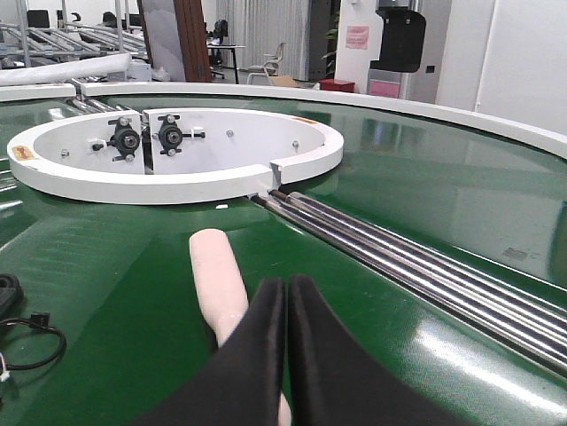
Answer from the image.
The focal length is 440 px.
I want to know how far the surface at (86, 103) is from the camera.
I'd estimate 137.6 cm.
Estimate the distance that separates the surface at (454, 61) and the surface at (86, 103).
About 287.8 cm.
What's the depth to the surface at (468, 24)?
324.4 cm.
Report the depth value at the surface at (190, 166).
That's 117.0 cm.
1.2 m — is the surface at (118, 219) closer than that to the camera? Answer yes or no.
yes
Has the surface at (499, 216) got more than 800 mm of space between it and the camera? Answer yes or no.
no
